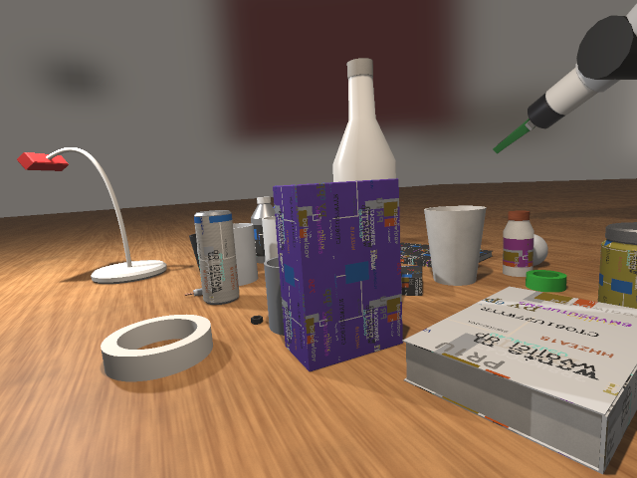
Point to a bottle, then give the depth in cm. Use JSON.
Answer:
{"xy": [518, 244], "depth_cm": 56.4}

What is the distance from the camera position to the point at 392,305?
0.35 meters

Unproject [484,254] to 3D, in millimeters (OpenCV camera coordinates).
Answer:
(317, 30, 691)

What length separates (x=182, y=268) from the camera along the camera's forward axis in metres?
0.79

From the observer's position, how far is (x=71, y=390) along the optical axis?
0.32 meters

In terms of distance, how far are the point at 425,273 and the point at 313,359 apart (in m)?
0.36

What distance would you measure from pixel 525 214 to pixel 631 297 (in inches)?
8.60

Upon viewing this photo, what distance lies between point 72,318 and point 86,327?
58 millimetres

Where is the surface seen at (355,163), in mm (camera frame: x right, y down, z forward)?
(42, -84, 404)

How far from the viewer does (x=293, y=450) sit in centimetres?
22.8

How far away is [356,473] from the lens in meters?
0.21

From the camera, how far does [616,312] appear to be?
1.061 feet

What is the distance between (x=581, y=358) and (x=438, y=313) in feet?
0.64

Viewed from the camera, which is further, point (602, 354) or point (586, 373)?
point (602, 354)

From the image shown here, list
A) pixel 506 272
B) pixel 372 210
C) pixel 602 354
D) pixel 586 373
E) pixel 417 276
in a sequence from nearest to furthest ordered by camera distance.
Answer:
pixel 586 373 < pixel 602 354 < pixel 372 210 < pixel 417 276 < pixel 506 272

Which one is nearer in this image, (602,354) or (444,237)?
(602,354)

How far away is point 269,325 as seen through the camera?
430 millimetres

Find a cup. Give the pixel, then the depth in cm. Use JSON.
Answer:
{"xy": [455, 242], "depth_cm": 52.8}

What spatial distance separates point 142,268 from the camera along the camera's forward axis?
0.72 metres
